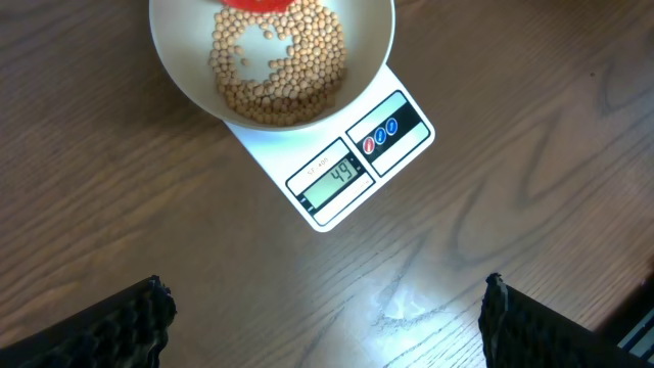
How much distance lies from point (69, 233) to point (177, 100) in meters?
0.157

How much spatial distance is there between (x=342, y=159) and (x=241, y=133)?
0.096 metres

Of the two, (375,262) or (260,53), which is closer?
(260,53)

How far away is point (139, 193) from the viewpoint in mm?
309

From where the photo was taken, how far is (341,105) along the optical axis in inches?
9.57

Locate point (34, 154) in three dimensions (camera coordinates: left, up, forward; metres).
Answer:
(0.273, 0.027, 0.303)

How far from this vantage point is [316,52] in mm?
287

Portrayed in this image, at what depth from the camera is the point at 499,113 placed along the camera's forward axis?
1.132ft

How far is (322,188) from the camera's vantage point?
1.012 feet

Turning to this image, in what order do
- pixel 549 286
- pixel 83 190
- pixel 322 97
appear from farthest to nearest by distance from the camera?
pixel 549 286, pixel 83 190, pixel 322 97

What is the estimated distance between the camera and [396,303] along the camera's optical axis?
0.324 metres

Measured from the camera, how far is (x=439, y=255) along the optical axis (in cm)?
33.1

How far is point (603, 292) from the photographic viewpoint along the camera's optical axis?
34.3 cm

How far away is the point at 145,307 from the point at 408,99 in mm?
287

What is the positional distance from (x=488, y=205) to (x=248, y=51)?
275 mm

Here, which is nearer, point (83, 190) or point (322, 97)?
point (322, 97)

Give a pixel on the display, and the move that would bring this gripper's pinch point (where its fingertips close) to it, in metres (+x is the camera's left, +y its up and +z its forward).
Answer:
[333,179], offset (-0.005, 0.038, 0.215)

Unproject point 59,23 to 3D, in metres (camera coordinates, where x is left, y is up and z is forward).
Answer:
(0.257, 0.153, 0.312)
